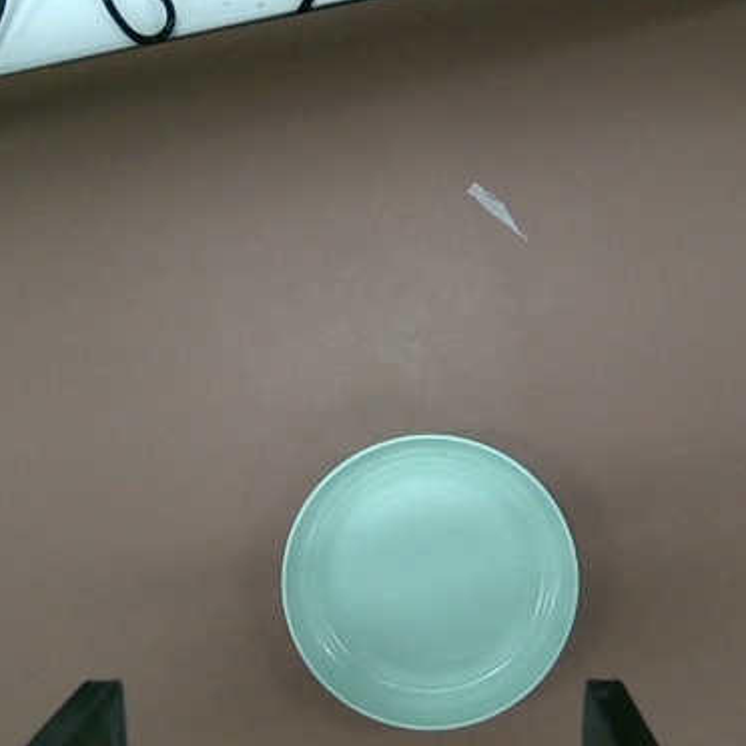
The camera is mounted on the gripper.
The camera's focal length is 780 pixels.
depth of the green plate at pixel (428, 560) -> 540 mm
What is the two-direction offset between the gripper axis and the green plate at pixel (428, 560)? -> 25 mm right and 79 mm down
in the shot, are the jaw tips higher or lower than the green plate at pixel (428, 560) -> lower
